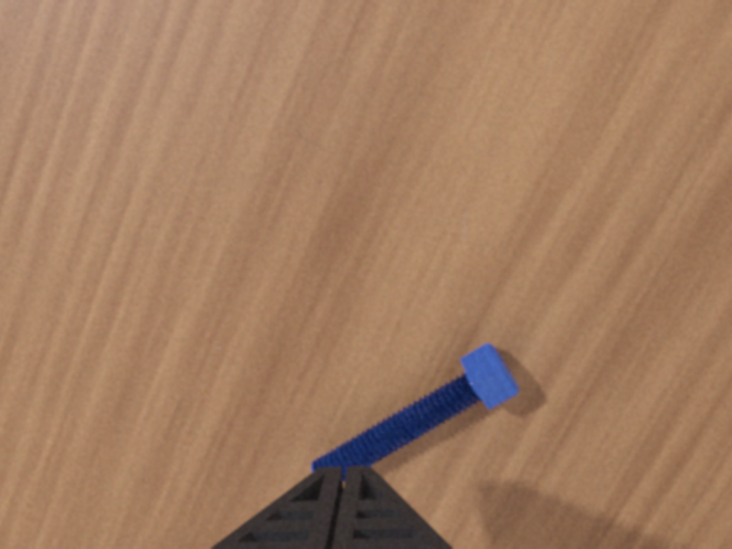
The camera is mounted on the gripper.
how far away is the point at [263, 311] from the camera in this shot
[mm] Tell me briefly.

143 mm, roughly.

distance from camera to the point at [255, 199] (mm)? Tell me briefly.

Roughly 137 mm from the viewpoint.

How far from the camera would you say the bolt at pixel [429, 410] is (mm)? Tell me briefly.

Around 137 mm.

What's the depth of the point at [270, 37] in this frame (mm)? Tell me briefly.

129 mm or so.

